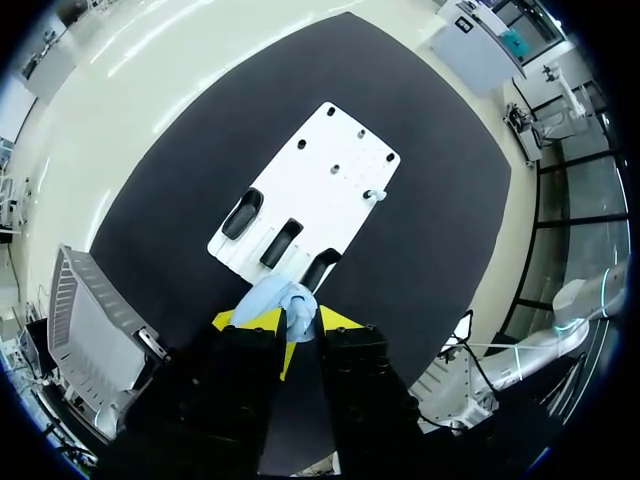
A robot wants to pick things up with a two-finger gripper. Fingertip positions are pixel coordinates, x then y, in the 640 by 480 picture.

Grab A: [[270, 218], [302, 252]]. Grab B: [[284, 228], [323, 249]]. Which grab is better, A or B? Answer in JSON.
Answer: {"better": "A", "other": "blocked"}

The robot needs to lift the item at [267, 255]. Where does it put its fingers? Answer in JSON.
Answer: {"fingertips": [[267, 234], [293, 253]]}

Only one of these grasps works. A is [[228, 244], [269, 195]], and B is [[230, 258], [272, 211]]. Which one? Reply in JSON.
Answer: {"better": "A", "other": "slips"}

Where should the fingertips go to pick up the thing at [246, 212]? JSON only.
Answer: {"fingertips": [[230, 205], [258, 227]]}

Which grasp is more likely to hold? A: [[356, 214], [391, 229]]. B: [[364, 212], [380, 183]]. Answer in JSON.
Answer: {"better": "B", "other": "misses"}

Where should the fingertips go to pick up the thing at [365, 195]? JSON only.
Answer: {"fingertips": [[367, 206], [374, 186]]}

